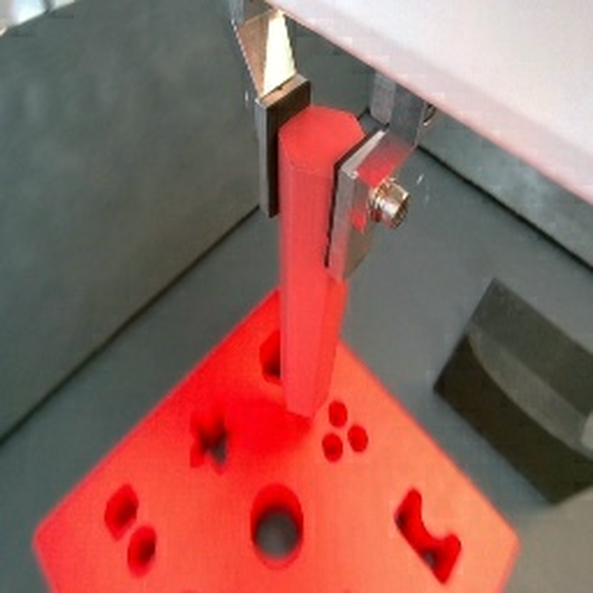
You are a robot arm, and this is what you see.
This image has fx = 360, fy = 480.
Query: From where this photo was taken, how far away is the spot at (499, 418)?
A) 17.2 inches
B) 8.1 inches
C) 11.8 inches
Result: C
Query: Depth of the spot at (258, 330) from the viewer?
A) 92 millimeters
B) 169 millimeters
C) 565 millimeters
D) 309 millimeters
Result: D
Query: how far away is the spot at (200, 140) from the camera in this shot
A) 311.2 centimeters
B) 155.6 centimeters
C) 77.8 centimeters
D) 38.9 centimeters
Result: D
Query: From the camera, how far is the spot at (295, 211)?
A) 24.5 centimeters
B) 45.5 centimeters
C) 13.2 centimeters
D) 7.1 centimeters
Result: C
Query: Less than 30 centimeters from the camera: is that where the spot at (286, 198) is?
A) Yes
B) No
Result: A
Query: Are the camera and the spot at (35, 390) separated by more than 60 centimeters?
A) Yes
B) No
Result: B
